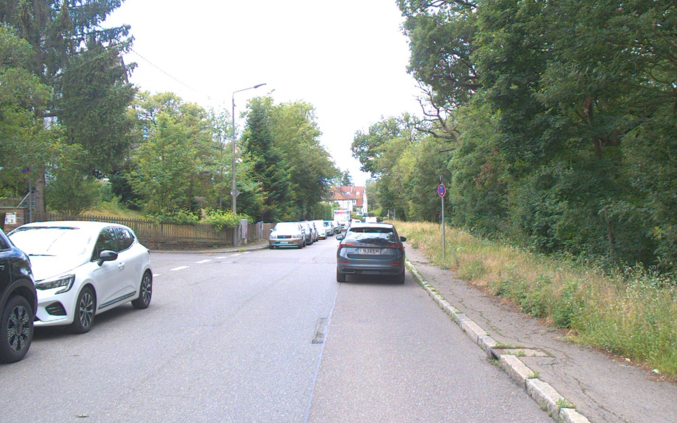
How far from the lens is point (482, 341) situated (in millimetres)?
8733

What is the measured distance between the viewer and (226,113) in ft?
120

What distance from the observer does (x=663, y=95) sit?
11.8 meters

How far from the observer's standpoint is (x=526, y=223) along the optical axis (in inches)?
1095

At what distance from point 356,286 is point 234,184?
20.8 m

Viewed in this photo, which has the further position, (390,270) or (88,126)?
(88,126)

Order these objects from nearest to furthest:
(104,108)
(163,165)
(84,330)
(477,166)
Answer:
(84,330) < (104,108) < (163,165) < (477,166)

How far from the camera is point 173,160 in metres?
30.8

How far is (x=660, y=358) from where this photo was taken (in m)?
6.80

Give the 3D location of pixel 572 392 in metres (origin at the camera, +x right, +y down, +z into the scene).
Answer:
(2.03, 1.50, 5.80)

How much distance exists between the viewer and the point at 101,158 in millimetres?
27022

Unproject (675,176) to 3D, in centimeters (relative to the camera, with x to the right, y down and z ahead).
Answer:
(630, -63, 1246)

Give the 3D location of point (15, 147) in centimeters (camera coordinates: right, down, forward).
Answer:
(-674, -127, 1446)

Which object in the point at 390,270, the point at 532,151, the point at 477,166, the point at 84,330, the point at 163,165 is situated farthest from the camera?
the point at 477,166

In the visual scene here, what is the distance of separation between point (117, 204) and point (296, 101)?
156 feet

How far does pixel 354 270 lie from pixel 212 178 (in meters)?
25.8

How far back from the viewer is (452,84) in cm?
3163

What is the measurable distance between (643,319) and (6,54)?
13.3 m

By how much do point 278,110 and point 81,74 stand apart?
39008 mm

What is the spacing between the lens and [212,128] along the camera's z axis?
1446 inches

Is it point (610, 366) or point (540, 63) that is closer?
point (610, 366)

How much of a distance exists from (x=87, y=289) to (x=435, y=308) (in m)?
6.08

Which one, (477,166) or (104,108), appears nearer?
(104,108)
